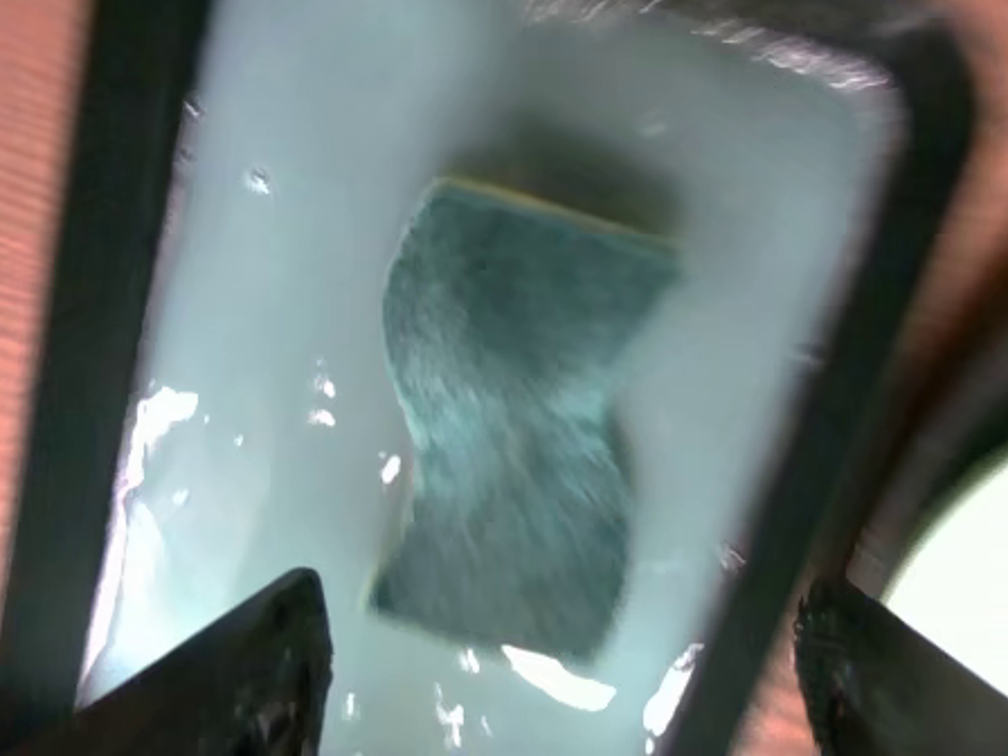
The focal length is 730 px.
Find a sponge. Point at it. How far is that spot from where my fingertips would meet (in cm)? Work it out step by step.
Where the fingertips would meet: pixel (555, 610), depth ≈ 9.5 cm
Sponge: pixel (514, 439), depth ≈ 18.1 cm
Ahead = object depth - fingertip depth = 18.1 - 9.5 = 8.6 cm
Right of the fingertips ≈ -1.1 cm
Down from the fingertips ≈ -1.2 cm
Total distance = √(ahead² + right² + down²) = √(8.6² + (-1.1)² + (-1.2)²) = 8.8 cm
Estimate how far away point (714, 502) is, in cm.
21.1
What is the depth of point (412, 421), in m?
0.183
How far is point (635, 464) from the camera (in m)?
0.208
